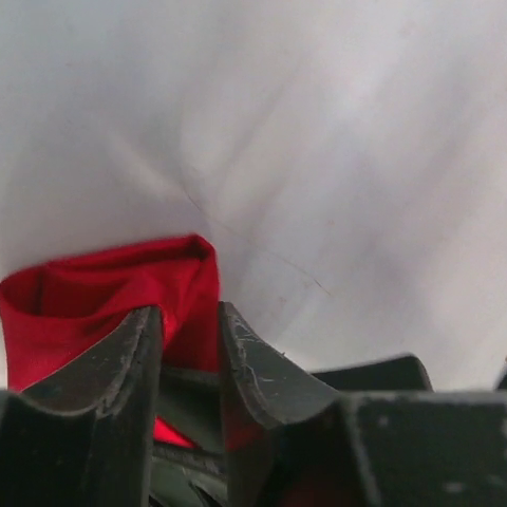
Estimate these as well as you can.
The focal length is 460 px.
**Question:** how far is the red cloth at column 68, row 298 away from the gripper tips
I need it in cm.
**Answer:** about 4.1 centimeters

